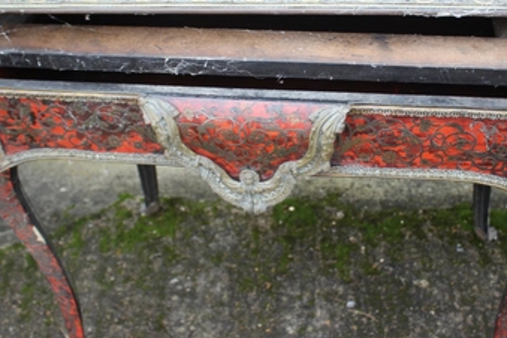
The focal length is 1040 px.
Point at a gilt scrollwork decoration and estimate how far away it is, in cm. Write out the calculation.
Pixel: (249, 177)
Edge pixels: (160, 144), (328, 166)
Apparent size = sqrt((328 - 160)^2 + (166 - 144)^2) = 169 px
True size ≈ 22.5 cm
Distance = focal length * true size / apparent size = 1040 * 22.5 / 169 = 138.5 cm
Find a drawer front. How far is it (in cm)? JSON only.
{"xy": [271, 135], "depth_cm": 133.6}
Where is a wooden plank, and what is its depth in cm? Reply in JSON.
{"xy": [269, 51], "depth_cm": 134.3}
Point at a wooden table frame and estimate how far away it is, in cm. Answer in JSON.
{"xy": [304, 106], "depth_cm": 132.1}
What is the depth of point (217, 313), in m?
1.857
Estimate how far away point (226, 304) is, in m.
1.874
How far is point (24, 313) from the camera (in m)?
1.858
